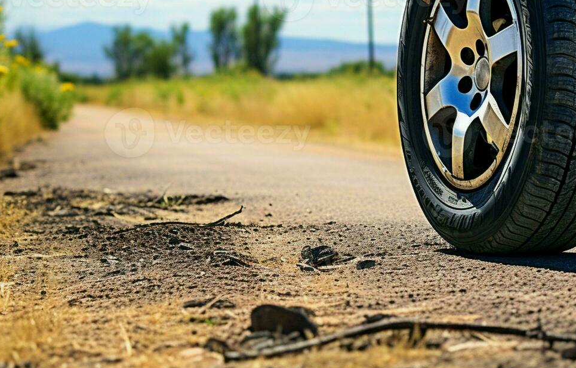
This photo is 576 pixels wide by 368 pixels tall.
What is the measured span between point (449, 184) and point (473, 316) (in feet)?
5.11

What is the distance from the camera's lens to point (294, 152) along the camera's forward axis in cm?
1255

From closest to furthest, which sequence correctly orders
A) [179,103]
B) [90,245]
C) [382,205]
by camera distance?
[90,245] < [382,205] < [179,103]

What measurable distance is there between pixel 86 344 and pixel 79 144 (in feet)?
39.1

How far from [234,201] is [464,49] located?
113 inches

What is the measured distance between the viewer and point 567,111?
364cm

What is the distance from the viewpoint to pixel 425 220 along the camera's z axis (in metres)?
5.52

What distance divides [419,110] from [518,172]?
1214mm

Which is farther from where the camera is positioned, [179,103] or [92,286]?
[179,103]

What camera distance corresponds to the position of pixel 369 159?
1128 centimetres

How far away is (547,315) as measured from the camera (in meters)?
3.02

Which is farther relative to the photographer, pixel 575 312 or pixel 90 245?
pixel 90 245

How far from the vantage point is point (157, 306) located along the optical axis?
3.55 m

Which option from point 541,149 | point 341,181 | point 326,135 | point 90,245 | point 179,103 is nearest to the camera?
point 541,149

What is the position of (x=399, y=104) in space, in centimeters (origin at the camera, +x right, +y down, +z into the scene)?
(64, -46, 507)

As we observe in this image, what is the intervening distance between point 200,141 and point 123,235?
994 centimetres

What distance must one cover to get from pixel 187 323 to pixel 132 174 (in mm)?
6252

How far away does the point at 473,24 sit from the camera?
4400mm

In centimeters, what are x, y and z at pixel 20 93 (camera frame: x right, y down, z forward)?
(-486, -165, 1637)

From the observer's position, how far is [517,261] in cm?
397

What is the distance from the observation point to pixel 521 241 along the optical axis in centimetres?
396

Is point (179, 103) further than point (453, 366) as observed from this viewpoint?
Yes

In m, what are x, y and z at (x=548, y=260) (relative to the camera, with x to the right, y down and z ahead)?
(1.20, 0.35, 4.00)
